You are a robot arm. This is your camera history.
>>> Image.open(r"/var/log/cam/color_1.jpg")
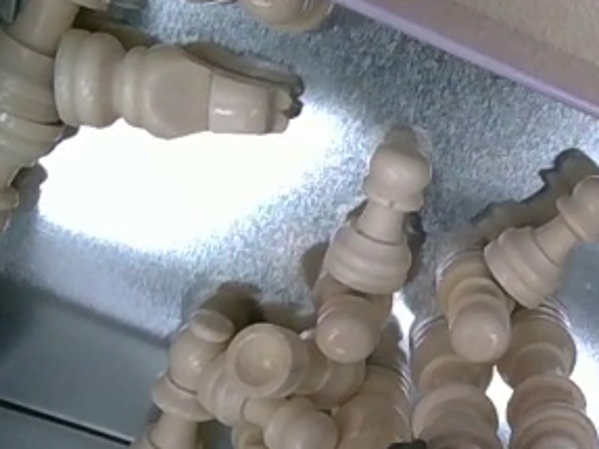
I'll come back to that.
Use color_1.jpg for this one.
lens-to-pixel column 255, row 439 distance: 183 mm
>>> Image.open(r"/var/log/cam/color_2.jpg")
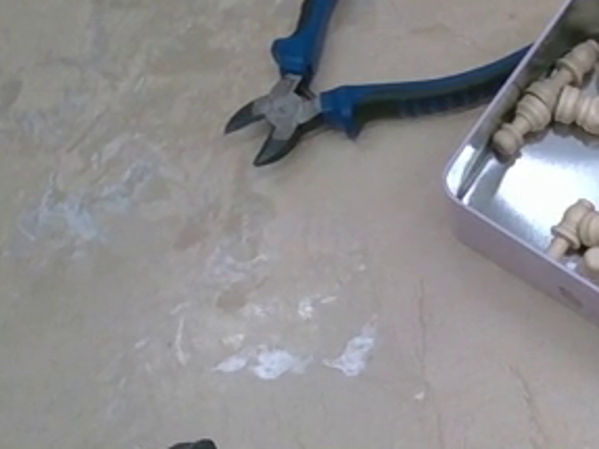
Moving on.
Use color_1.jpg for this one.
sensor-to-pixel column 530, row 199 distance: 179 mm
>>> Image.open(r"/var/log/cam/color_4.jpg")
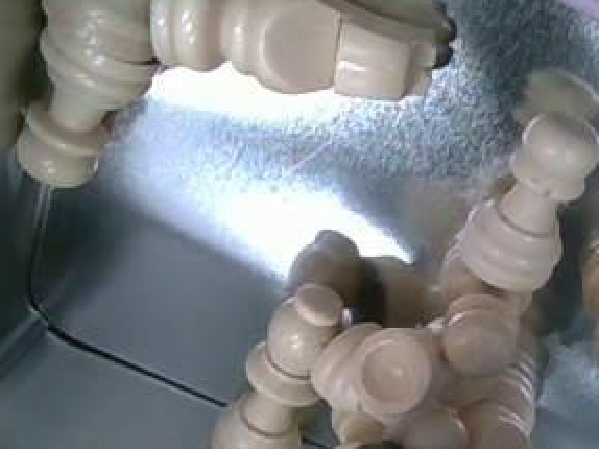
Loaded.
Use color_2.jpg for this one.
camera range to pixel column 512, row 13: 442 mm
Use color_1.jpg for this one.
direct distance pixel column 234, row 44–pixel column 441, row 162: 44 mm
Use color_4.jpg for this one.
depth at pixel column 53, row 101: 149 mm
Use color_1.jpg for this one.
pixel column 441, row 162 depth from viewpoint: 180 mm
